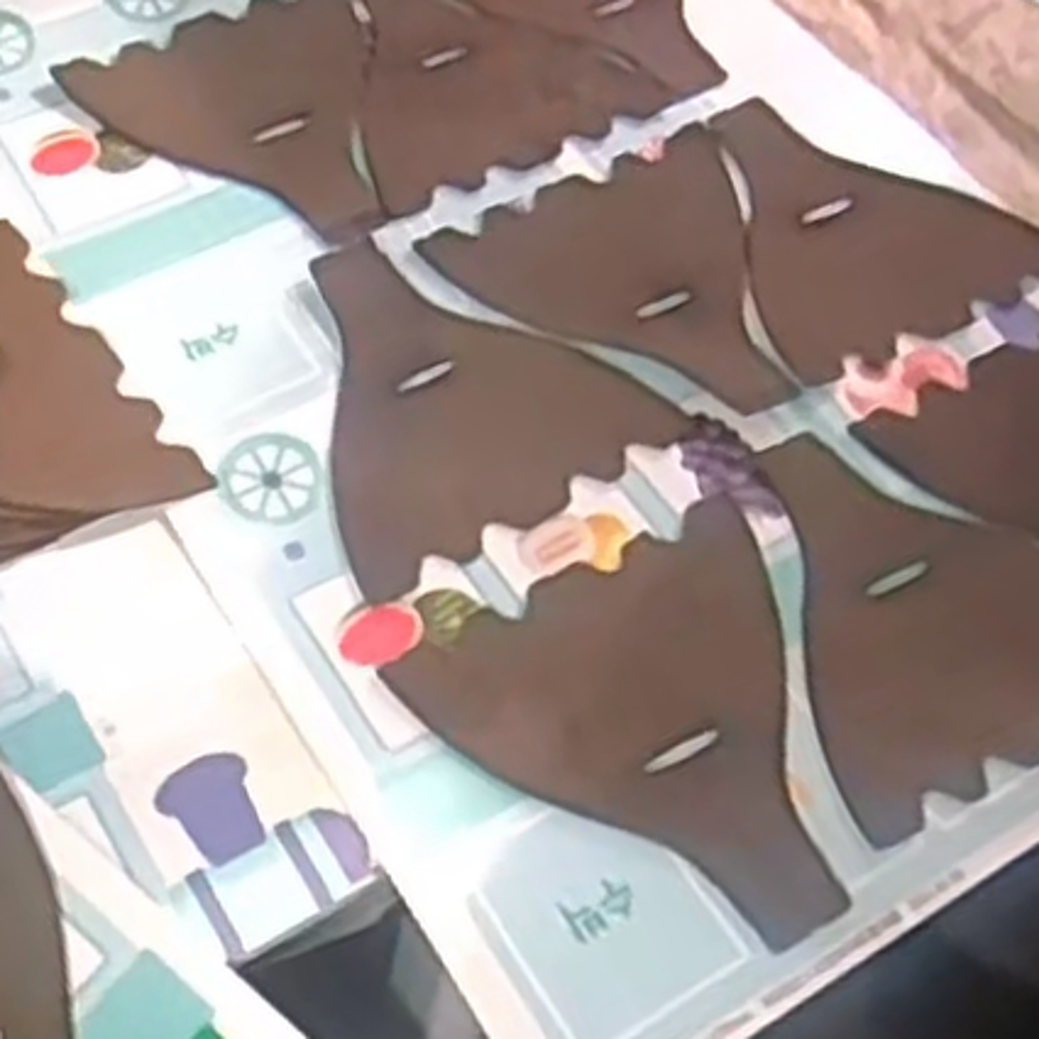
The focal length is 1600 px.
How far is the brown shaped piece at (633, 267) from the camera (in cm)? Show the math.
Edge pixels: (439, 273), (728, 152)
Real size: about 13.1 cm
Apparent size = sqrt((728 - 439)^2 + (273 - 152)^2) = 313 px
Distance from the camera = focal length * real size / apparent size = 1600 * 13.1 / 313 = 67.0 cm
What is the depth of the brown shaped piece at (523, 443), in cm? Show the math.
Edge pixels: (334, 421), (687, 421)
Real size: about 14.0 cm
Apparent size = 687 - 334 = 353 px
Distance from the camera = focal length * real size / apparent size = 1600 * 14.0 / 353 = 63.5 cm
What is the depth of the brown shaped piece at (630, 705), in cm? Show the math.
Edge pixels: (593, 569), (771, 948)
Real size: about 14.2 cm
Apparent size = sqrt((771 - 593)^2 + (948 - 569)^2) = 419 px
Distance from the camera = focal length * real size / apparent size = 1600 * 14.2 / 419 = 54.2 cm
